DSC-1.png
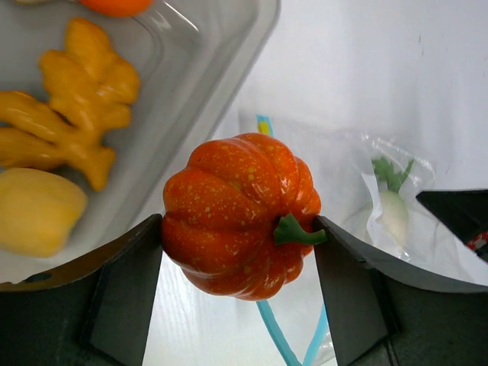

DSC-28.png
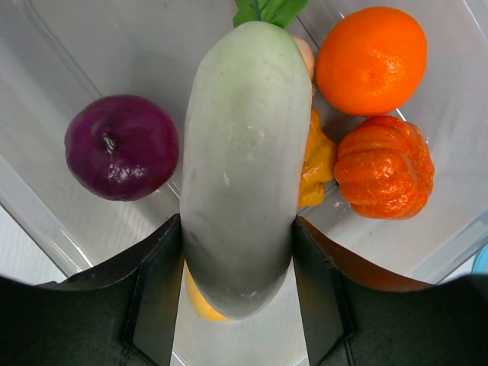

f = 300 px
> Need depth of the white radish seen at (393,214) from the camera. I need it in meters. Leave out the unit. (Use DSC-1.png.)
0.422
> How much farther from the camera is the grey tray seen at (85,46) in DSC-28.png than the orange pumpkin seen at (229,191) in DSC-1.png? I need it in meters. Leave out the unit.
0.126
